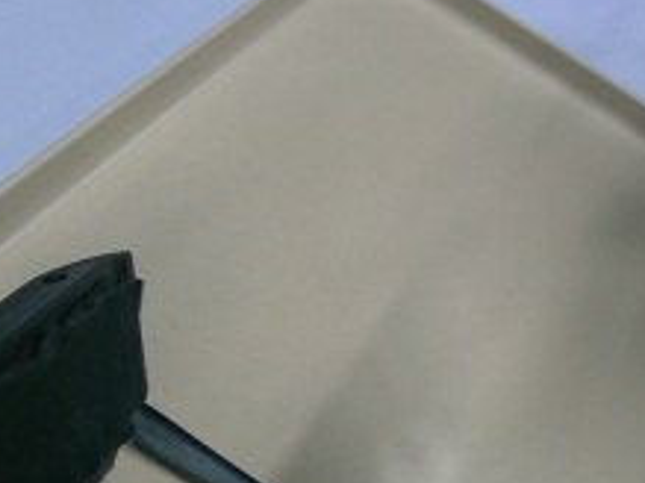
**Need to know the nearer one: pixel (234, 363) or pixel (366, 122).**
pixel (234, 363)

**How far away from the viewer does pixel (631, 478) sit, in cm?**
18.7

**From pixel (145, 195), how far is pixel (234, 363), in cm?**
6.1

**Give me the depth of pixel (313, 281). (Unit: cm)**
20.1

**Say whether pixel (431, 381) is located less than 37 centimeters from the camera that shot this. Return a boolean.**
true

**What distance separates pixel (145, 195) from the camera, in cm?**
20.3

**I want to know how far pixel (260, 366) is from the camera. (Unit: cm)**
18.2

